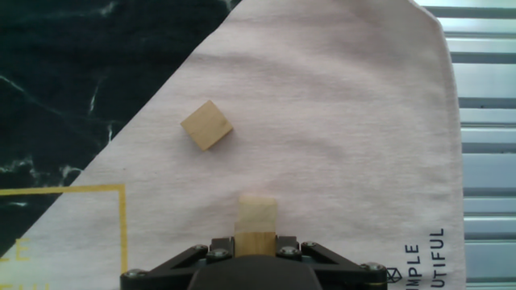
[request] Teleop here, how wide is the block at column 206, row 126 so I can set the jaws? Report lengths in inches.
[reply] 1.2 in wide.
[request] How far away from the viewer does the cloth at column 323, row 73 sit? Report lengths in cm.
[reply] 31.4 cm.
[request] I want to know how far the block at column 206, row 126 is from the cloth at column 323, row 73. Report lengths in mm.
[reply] 111 mm or so.
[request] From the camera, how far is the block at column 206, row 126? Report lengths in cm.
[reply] Roughly 28.4 cm.
